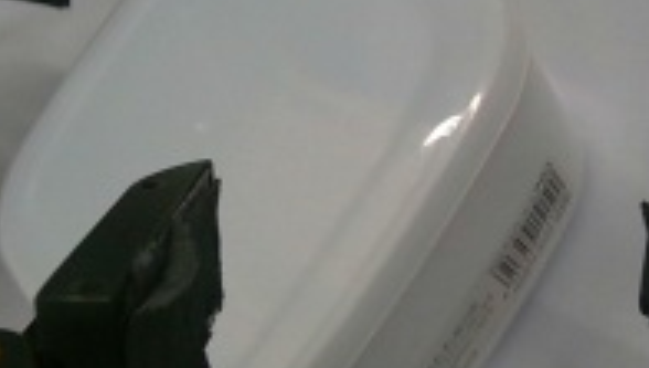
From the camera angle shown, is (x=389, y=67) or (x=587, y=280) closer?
(x=389, y=67)

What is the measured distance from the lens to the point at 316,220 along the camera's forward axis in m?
0.13

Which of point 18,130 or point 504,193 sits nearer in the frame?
point 504,193

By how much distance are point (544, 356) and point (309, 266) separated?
68 mm

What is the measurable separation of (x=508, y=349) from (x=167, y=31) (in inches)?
4.58

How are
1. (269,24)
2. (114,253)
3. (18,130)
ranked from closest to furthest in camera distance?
1. (114,253)
2. (269,24)
3. (18,130)

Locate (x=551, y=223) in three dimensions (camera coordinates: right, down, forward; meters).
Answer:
(0.052, 0.009, 0.161)

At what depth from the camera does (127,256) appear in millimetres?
78

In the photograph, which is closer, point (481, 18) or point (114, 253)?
point (114, 253)

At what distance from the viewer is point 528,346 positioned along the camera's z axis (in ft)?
0.55

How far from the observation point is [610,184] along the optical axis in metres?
0.17

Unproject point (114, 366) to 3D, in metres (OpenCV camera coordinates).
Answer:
(-0.020, 0.017, 0.070)

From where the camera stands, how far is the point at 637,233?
0.531ft

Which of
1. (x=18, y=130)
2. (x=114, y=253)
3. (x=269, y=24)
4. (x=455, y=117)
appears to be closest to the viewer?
(x=114, y=253)

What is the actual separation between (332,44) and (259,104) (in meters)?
0.02

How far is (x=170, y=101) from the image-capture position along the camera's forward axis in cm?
17.5

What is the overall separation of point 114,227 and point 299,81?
7.4 cm

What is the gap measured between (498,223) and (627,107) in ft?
0.19

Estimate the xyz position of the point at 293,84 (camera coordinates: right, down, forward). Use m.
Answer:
(-0.006, -0.021, 0.151)

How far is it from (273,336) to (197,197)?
0.04m

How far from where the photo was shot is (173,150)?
0.17 meters

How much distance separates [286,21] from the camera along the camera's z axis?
0.16 meters

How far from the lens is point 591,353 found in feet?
0.52
